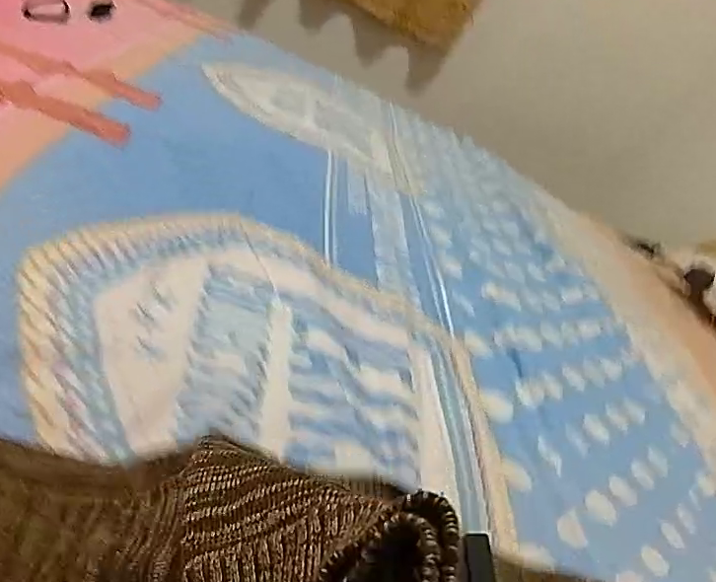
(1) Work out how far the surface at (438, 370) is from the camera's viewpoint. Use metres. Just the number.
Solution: 0.451
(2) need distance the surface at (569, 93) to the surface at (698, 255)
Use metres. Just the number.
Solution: 0.984
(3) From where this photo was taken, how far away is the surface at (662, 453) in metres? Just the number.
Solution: 0.541
